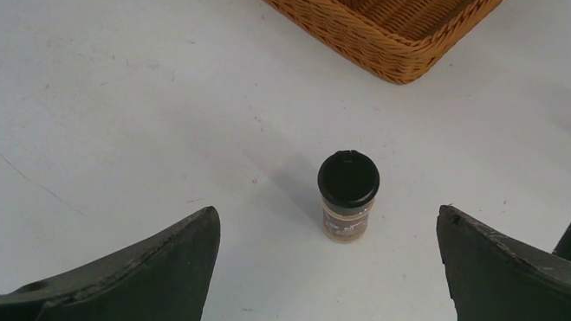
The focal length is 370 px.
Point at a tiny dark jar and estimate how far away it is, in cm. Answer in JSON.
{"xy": [349, 171], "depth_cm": 24.6}
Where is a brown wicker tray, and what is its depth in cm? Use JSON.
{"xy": [395, 9], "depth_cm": 43.4}
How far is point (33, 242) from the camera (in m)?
0.33
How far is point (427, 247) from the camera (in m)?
0.33
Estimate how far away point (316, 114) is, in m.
0.39
